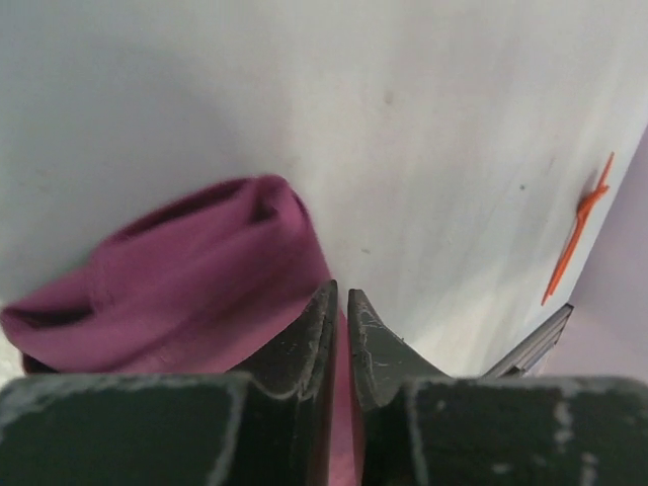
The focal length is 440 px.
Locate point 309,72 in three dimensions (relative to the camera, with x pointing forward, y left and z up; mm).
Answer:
(154, 5, 60)

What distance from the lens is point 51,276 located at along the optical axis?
124 millimetres

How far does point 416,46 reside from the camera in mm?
186

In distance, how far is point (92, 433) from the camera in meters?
0.032

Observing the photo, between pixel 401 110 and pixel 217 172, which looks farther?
pixel 401 110

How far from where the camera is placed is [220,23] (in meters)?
0.126

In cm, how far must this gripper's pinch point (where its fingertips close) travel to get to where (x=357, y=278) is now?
8.5

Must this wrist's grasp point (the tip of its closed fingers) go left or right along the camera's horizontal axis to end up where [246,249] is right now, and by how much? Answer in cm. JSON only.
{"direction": "left", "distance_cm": 3.3}

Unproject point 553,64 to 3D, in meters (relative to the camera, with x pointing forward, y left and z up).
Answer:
(0.287, -0.156, 0.122)

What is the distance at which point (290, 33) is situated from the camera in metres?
0.142

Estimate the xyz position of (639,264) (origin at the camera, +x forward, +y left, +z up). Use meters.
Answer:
(0.645, -0.488, -0.034)

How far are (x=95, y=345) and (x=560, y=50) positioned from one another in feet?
1.042

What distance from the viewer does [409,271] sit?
269mm

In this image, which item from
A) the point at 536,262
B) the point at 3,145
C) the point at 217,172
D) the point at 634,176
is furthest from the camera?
the point at 634,176

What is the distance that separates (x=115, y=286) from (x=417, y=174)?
6.16 inches

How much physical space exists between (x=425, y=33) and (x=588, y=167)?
1.151 feet

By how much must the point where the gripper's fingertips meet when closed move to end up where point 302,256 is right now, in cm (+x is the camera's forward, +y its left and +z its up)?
(2.4, 1.4, 1.3)

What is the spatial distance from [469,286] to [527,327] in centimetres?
27.2

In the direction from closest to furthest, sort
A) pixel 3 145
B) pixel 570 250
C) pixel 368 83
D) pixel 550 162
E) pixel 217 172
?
pixel 3 145
pixel 217 172
pixel 368 83
pixel 550 162
pixel 570 250

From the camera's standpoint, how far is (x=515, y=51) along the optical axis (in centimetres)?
24.5

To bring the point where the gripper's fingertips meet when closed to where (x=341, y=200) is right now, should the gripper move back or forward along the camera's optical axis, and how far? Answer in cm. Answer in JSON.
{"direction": "forward", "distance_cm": 4.6}

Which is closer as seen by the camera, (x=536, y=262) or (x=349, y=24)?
(x=349, y=24)

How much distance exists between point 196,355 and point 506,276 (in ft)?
1.109

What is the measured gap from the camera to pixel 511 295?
1.473ft

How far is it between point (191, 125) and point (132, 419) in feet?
0.375

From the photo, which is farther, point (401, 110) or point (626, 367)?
point (626, 367)

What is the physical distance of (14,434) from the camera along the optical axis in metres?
0.032
